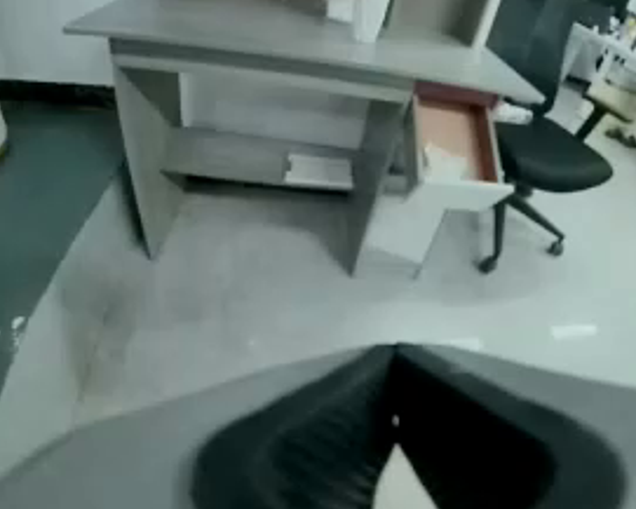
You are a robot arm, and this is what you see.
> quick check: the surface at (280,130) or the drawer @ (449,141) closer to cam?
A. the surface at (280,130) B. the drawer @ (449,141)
B
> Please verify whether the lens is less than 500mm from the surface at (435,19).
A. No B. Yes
A
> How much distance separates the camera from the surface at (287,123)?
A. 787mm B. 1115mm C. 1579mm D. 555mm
B
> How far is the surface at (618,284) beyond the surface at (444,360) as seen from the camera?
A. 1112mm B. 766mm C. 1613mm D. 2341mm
A
